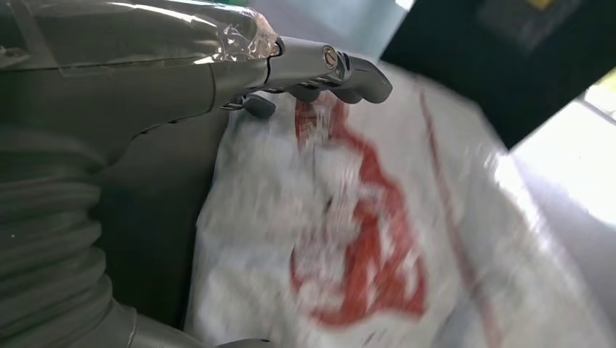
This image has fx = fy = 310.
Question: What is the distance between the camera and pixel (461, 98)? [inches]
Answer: 9.7 in

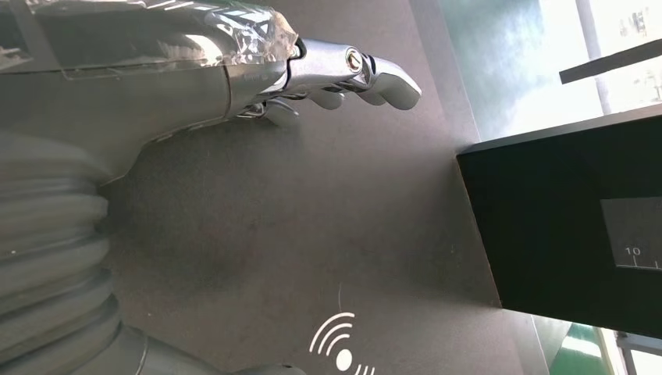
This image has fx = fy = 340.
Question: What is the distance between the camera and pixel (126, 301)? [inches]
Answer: 4.6 in

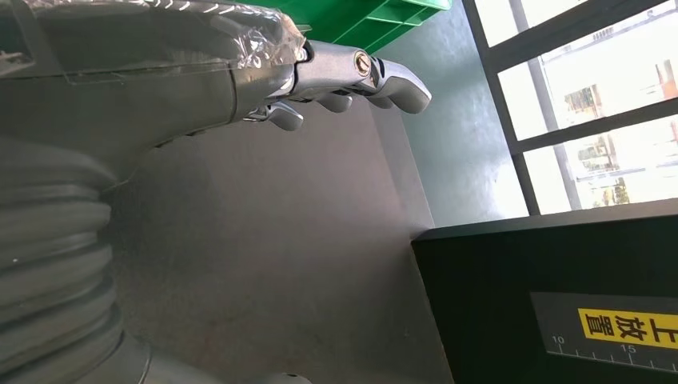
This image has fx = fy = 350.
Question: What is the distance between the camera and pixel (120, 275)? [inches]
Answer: 5.6 in

